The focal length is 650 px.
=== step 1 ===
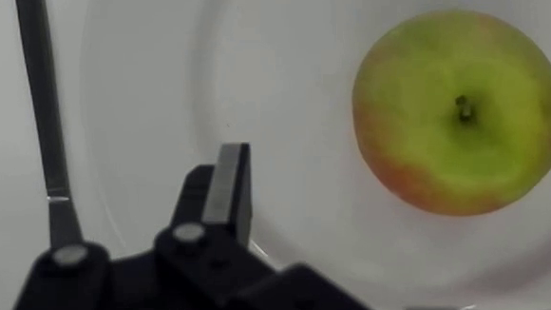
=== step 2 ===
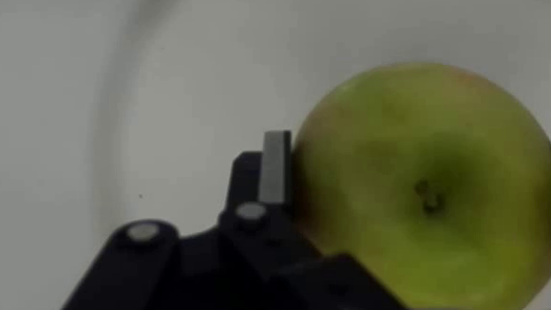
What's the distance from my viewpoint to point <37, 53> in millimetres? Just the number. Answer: 199
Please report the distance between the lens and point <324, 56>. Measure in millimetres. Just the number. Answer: 204
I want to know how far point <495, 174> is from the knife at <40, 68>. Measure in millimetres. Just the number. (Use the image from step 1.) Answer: 189
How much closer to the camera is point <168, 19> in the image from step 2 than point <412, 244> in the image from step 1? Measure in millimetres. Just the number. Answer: 58
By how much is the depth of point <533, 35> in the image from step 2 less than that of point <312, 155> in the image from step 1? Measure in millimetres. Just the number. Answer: 64
